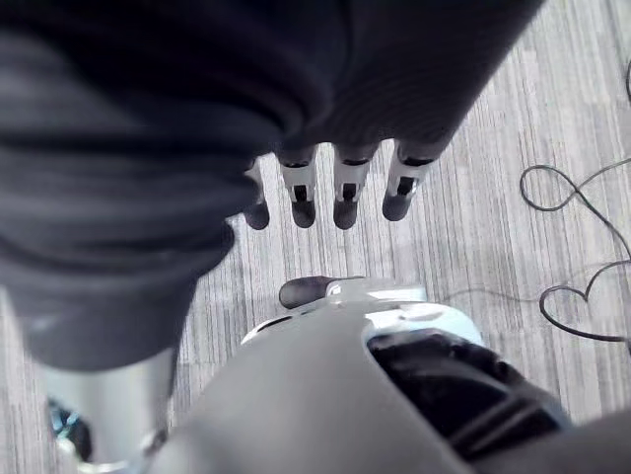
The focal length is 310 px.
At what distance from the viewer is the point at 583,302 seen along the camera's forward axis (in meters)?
0.585

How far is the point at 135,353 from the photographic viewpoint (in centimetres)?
7.6

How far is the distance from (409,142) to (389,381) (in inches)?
3.47

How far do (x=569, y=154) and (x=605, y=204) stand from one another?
119 millimetres

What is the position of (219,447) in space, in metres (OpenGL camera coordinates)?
(-0.026, -0.064, -0.102)

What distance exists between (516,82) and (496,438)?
0.750 meters

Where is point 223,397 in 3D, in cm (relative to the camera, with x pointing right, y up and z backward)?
(-3.1, -5.9, -12.6)

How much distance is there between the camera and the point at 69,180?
0.168ft

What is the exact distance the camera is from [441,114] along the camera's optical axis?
0.090 metres

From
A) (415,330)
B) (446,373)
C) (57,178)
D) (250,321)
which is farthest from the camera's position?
(250,321)

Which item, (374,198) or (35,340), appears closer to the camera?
(35,340)

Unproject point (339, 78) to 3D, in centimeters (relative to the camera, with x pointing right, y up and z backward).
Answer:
(0.9, 3.8, -6.9)

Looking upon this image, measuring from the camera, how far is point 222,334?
1.884 ft

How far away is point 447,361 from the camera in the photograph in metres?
0.125

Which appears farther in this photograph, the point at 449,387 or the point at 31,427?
the point at 31,427

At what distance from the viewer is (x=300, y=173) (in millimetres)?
149

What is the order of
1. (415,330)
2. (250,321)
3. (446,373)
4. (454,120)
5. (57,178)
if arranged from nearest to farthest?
(57,178) < (454,120) < (446,373) < (415,330) < (250,321)

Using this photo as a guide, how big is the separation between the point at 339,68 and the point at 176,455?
0.122 meters

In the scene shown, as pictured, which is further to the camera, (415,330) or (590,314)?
(590,314)

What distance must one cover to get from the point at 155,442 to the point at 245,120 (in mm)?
104

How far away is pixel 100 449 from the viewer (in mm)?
91

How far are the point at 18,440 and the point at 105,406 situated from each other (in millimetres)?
761

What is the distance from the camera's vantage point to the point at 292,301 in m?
0.557
